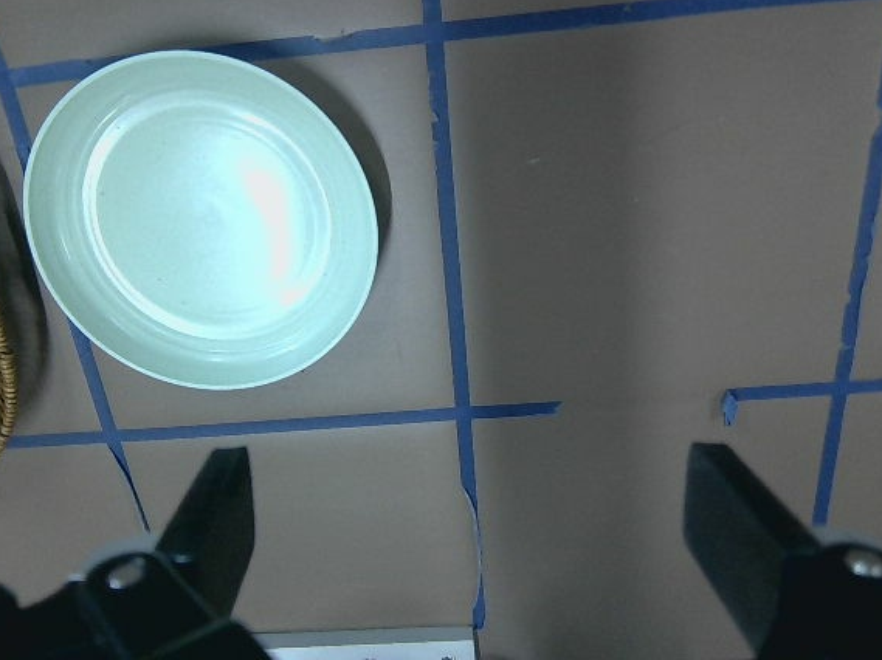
Along the gripper's pointing direction, would the plate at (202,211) lie beyond a 5.9 inches advance? Answer in JSON.
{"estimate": true}
left/right + up/down from the tool axis to the plate
Report lengths in inches. Answer in JSON. Count right and down as positive.
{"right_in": -5.5, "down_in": -1.1}
